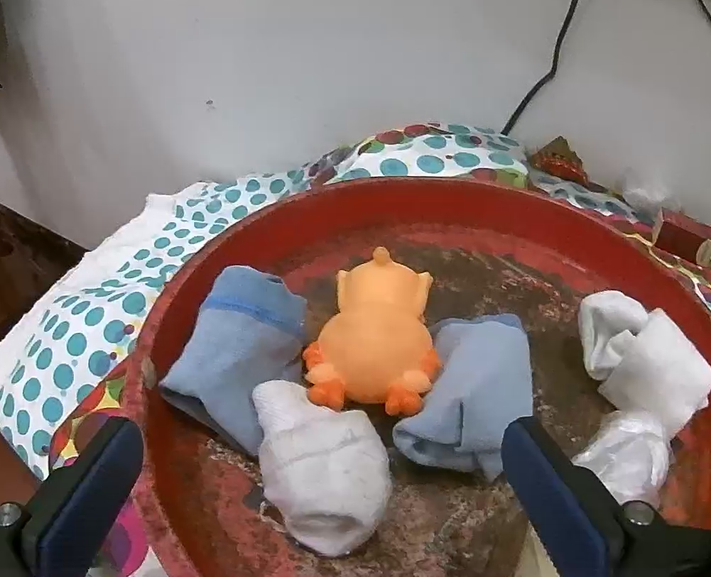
please estimate depth for the orange rubber duck near column 372, row 341
Answer:
7.1 inches
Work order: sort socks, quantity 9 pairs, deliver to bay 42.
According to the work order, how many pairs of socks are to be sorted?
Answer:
9 pairs
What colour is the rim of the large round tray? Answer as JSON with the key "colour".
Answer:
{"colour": "red"}
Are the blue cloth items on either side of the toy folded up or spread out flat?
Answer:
The blue cloth items are folded up.
How much distance separates the camera from the blue sock near column 229, row 352?
Answer:
6.8 inches
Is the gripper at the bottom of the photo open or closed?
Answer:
The gripper is open, with its two jaws apart.
Where along the depth axis is the rolled white sock near column 324, row 477, counting from the camera?
Answer:
5.5 inches
